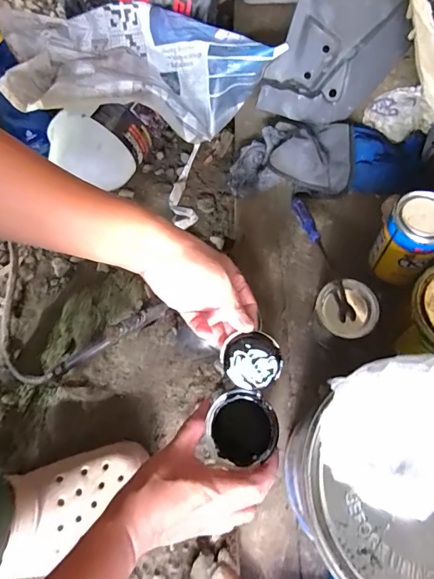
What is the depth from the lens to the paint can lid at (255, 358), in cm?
41.1
